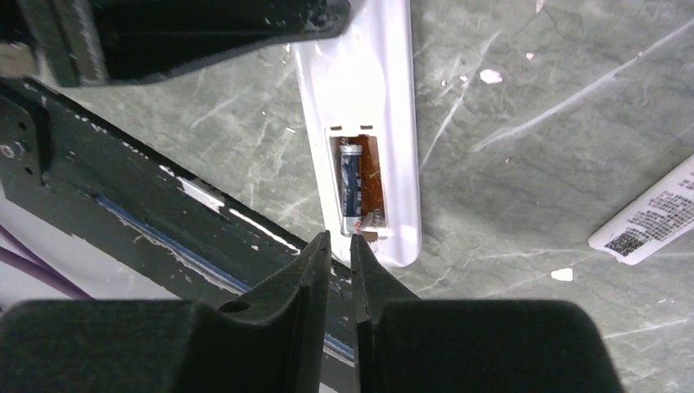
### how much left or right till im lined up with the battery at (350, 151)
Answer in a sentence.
Centering the tool tip on the battery at (350, 151) calls for a sideways translation of 0.4 cm to the right.

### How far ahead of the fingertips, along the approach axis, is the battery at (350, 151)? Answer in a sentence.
The approach-axis offset between the TCP and the battery at (350, 151) is 3.1 cm.

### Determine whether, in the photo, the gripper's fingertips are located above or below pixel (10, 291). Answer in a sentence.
The gripper's fingertips appear above pixel (10, 291) in the photo.

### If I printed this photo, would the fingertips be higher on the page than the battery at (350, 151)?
No.

